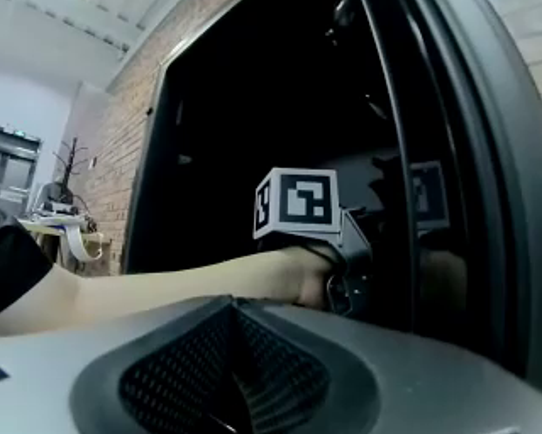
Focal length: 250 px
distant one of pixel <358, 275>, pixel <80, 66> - Pixel <80, 66>
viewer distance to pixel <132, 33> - 2.04 m
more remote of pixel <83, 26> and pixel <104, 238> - Pixel <83, 26>
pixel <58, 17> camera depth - 1.62 m
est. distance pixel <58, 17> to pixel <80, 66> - 0.61 m
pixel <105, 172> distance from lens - 1.72 m
